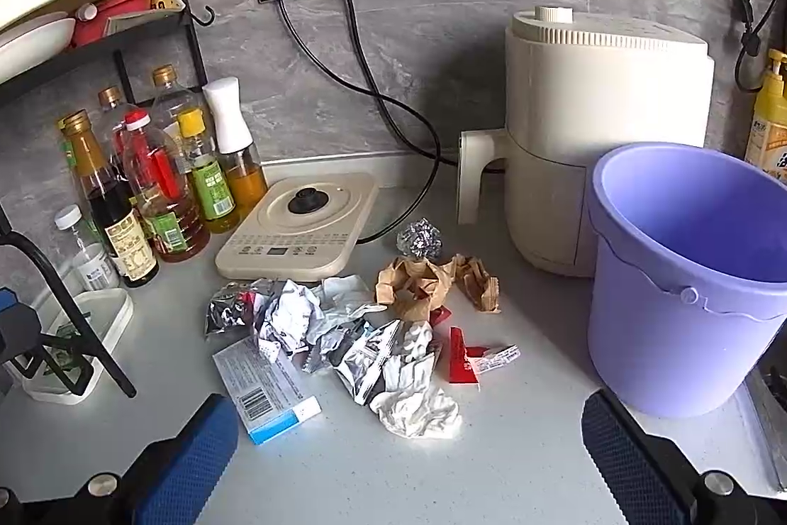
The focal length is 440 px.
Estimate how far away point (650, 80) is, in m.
0.295
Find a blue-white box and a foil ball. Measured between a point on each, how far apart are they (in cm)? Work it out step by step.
Blue-white box: pixel (264, 383), depth ≈ 34.8 cm
Foil ball: pixel (419, 238), depth ≈ 46.8 cm
Difference in the image plane ≈ 18.7 cm
Depth difference = 46.8 - 34.8 = 12.0 cm
Straight-line distance = sqrt(difference in the image plane^2 + depth difference^2) = sqrt(18.7^2 + 12.0^2) = 22.2 cm
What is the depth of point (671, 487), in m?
0.063
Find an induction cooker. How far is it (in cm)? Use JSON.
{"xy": [298, 227], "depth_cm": 53.1}
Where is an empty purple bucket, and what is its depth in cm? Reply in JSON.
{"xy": [702, 273], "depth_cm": 19.3}
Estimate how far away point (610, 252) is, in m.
0.260
